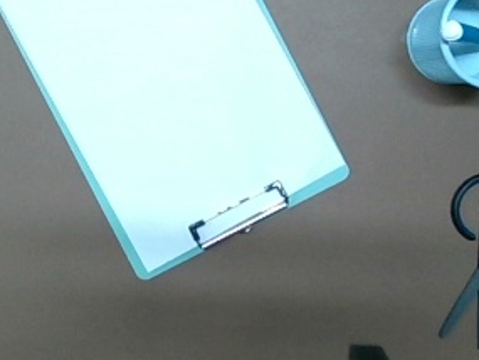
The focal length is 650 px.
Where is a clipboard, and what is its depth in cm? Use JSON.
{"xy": [158, 59], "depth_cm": 60.4}
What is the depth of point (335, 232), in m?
0.606
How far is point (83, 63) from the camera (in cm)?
60.7
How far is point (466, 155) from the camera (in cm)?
60.0
